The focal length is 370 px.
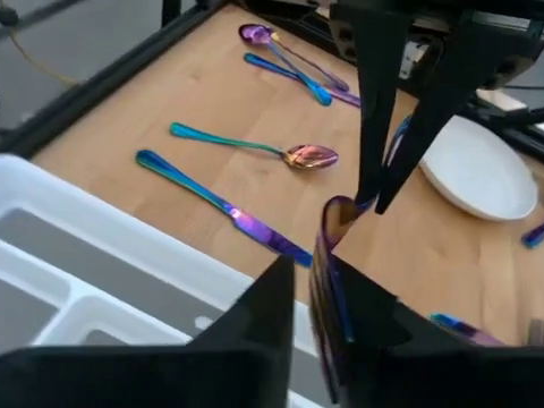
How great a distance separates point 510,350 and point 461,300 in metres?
0.425

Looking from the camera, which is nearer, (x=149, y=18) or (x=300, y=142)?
(x=300, y=142)

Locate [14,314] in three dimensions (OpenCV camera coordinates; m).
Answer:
(-0.191, 0.082, 0.273)

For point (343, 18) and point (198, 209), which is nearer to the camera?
point (343, 18)

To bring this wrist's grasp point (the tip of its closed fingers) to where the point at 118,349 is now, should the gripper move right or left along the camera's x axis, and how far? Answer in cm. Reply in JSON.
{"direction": "left", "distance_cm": 2.7}

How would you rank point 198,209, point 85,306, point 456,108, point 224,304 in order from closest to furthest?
1. point 456,108
2. point 85,306
3. point 224,304
4. point 198,209

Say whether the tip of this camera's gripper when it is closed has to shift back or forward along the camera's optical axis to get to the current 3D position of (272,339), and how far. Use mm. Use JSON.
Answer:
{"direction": "back", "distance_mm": 51}

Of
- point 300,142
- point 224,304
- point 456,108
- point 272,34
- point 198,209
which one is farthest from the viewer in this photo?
point 272,34

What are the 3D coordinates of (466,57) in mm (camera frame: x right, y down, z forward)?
(68, -51, 126)

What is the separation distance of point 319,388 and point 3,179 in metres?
0.310

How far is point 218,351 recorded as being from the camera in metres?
0.035

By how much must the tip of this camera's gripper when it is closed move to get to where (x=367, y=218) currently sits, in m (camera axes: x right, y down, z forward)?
(0.102, -0.003, 0.326)

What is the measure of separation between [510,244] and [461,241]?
84mm

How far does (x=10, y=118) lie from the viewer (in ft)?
4.519

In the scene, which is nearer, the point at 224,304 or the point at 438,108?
the point at 438,108

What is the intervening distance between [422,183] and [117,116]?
396 millimetres

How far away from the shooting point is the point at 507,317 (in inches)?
16.04

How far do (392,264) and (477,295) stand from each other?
11.0cm

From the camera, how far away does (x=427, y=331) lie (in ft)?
0.200

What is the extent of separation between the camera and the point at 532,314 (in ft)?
1.382

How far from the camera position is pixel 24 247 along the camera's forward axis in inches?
11.95

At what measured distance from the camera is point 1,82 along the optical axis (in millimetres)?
1462

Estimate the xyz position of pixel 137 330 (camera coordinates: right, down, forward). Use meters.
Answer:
(-0.098, 0.093, 0.269)

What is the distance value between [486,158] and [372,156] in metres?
0.508

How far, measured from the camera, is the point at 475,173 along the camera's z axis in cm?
53.8

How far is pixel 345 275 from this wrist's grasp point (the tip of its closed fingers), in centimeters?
2.3

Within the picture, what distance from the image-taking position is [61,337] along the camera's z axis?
0.252 metres
